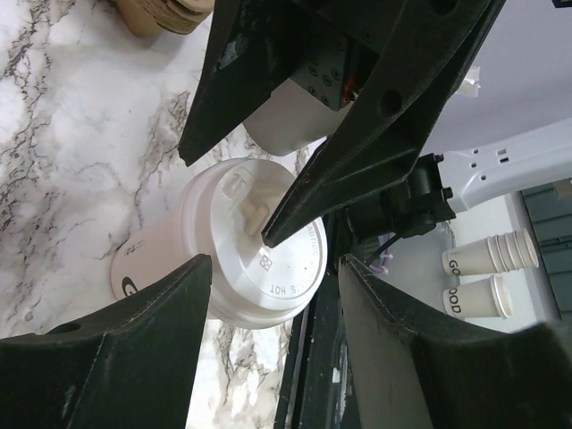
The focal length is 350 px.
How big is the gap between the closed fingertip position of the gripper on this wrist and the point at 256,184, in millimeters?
47

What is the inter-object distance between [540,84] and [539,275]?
2.011m

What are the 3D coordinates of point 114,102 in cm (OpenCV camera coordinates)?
(-13.5, -9.0, 26.9)

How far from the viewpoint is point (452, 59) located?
11.5 centimetres

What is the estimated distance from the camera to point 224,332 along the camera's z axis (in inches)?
11.47

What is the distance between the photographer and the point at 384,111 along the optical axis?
121 millimetres

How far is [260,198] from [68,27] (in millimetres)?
215

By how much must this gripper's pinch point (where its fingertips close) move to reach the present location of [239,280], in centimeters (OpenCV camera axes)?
(-1.6, 0.9, 0.9)

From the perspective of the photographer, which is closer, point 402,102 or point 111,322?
point 111,322

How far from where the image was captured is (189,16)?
269 millimetres

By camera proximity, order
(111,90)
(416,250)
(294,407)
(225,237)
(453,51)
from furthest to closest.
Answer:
1. (416,250)
2. (294,407)
3. (111,90)
4. (225,237)
5. (453,51)

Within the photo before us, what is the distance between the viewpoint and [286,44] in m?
0.179

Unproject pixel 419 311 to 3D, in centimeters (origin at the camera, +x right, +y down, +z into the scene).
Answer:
(3.2, 2.3, 8.5)

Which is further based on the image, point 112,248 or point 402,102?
point 112,248

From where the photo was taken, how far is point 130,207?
0.839 feet

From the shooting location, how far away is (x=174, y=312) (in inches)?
3.94

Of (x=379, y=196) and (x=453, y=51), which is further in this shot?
(x=379, y=196)

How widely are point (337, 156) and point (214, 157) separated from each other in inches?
8.89

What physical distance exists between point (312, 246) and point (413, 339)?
0.136 metres

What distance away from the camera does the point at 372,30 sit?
13.8cm

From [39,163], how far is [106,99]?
7.6 cm

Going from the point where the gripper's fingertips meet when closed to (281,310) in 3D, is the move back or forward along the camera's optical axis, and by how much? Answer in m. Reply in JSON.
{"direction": "forward", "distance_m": 0.023}

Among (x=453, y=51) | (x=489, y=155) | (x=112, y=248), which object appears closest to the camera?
(x=453, y=51)

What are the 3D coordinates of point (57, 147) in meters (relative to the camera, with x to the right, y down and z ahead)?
(-0.151, -0.047, 0.227)

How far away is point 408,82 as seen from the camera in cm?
11.2

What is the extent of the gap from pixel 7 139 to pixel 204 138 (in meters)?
0.127

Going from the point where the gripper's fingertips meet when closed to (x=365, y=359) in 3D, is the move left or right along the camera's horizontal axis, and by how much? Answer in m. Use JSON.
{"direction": "right", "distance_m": 0.028}
